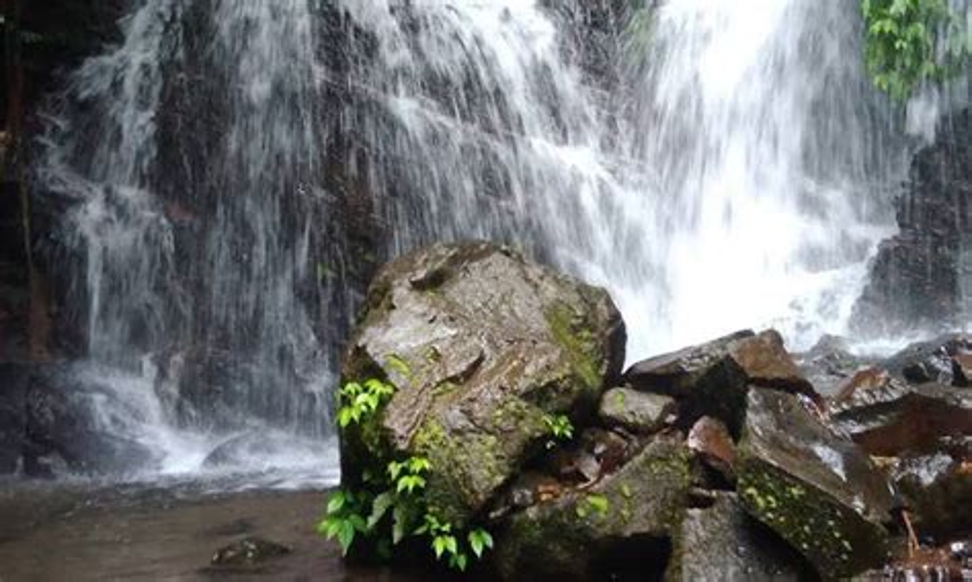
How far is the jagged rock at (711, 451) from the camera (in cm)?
514.1
